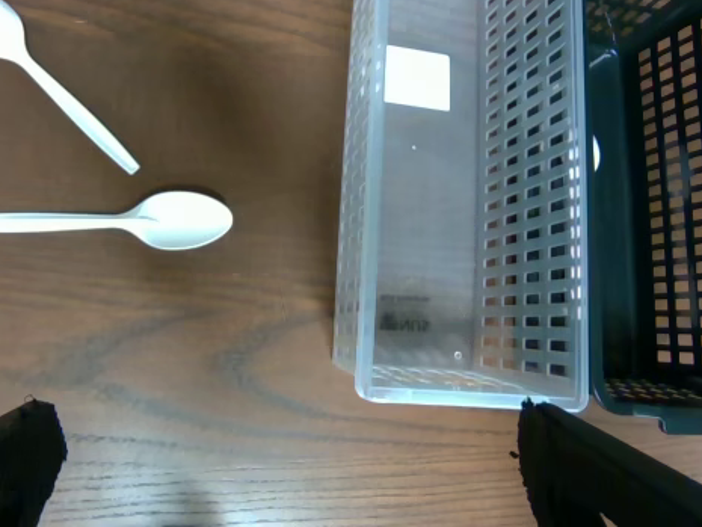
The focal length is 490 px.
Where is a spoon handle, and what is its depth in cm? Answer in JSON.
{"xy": [80, 117], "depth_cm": 31.1}
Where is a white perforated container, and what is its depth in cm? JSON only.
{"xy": [459, 317], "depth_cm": 34.5}
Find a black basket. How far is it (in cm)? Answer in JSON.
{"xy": [675, 181], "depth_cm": 34.9}
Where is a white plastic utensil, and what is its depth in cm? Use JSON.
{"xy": [178, 219], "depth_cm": 31.0}
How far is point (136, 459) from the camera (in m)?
0.293
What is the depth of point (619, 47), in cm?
39.2
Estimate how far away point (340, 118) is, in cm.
34.9
